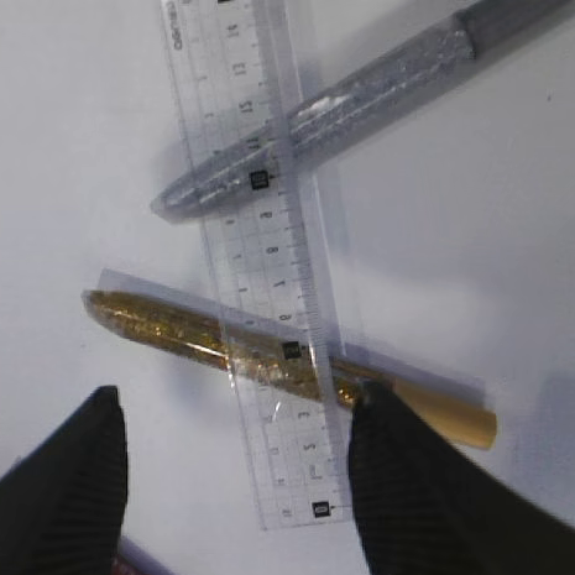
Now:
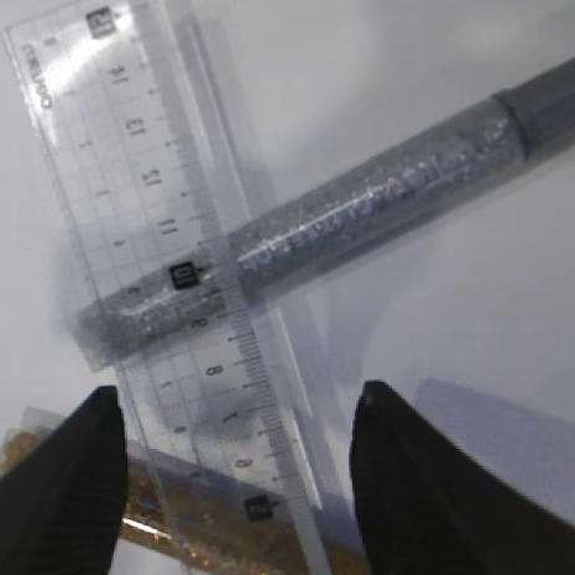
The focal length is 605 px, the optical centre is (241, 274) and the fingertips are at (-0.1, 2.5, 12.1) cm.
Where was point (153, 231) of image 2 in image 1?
[236, 109]
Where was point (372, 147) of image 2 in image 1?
[381, 48]
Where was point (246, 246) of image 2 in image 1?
[298, 121]
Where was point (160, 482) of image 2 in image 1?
[224, 327]
